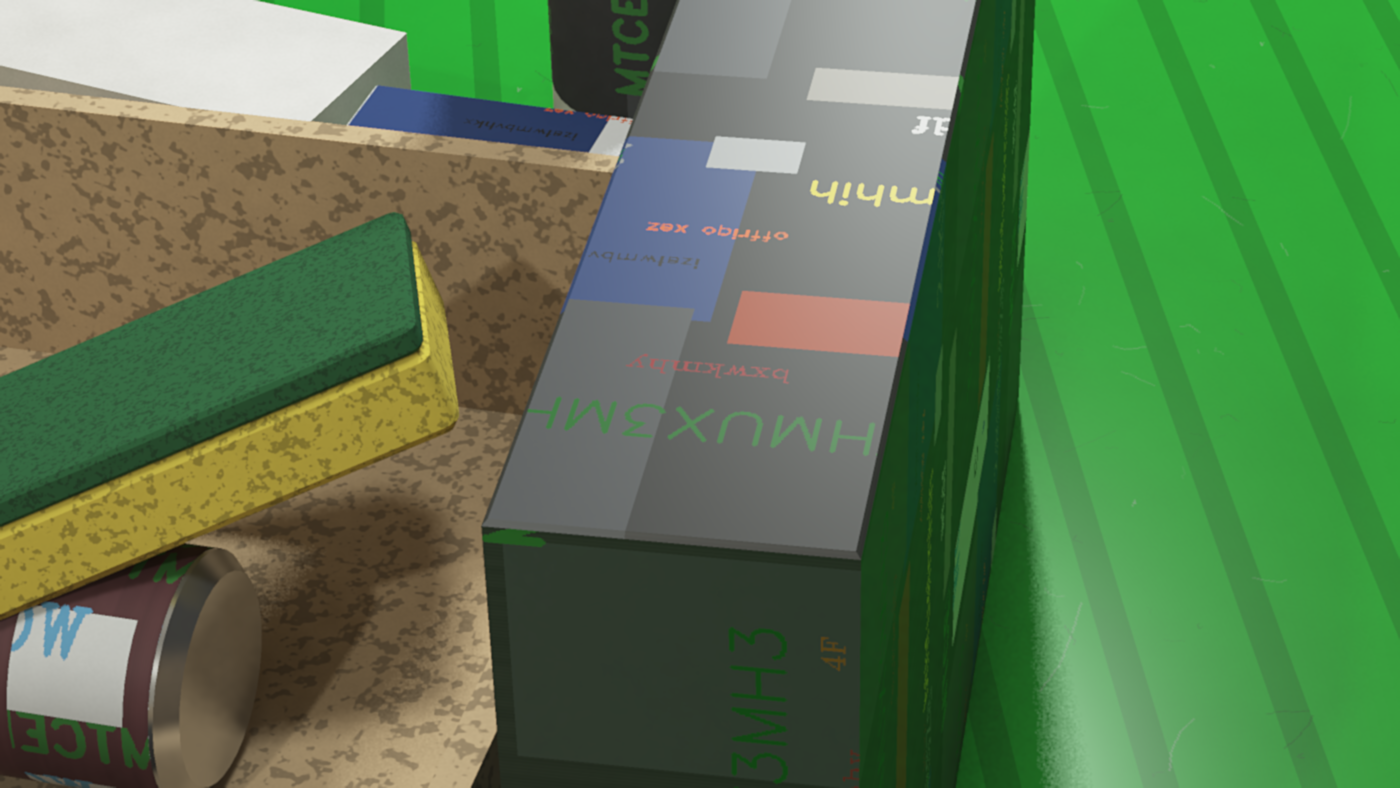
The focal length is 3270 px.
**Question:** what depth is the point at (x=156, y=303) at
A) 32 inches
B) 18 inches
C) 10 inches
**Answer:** A

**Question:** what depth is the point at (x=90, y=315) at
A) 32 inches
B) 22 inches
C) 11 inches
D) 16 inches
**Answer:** A

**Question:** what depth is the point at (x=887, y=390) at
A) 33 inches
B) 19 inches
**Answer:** B

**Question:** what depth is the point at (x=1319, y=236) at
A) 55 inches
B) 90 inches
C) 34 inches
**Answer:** C

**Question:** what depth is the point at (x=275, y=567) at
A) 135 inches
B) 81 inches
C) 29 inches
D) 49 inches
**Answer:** C

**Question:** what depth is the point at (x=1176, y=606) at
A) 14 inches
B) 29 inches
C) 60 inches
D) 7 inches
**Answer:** B

